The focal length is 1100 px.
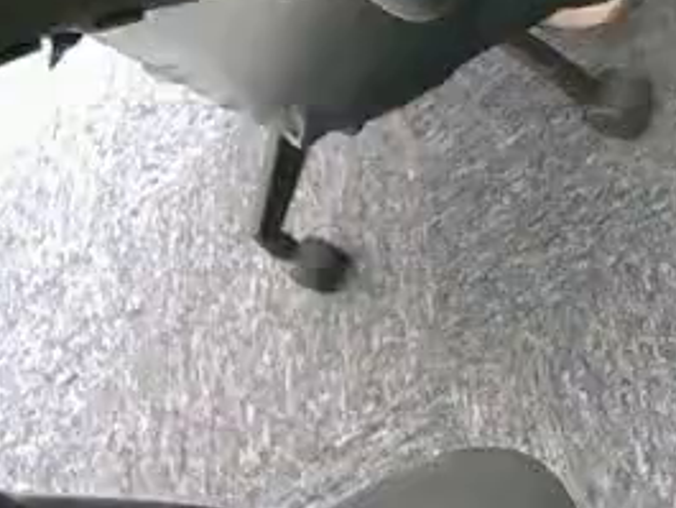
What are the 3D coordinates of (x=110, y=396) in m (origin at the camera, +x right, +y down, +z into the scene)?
(-0.220, 0.143, 1.195)

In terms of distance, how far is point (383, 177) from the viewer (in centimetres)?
103.5

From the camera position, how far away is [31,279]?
1416mm

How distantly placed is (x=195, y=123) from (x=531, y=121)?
1.667ft

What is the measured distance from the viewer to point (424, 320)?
3.011ft

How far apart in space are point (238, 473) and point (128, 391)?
211 mm

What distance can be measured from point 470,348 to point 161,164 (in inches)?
22.70

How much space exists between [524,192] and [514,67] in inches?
5.54

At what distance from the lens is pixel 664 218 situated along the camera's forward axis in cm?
78.4

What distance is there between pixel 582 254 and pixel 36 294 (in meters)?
0.774

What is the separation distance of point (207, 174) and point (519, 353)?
1.729 ft

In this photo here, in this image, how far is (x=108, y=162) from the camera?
1416mm

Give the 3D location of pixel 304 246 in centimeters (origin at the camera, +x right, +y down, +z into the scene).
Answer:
(-2.5, -0.8, 102.2)

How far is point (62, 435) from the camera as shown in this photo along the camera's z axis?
122.4 centimetres

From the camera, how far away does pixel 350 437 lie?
0.925m

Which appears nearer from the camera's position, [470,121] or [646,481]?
[646,481]

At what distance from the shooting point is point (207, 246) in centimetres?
118.9

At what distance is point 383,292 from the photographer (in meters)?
0.967

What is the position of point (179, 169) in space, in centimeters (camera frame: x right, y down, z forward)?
(-16.9, -9.6, 129.4)
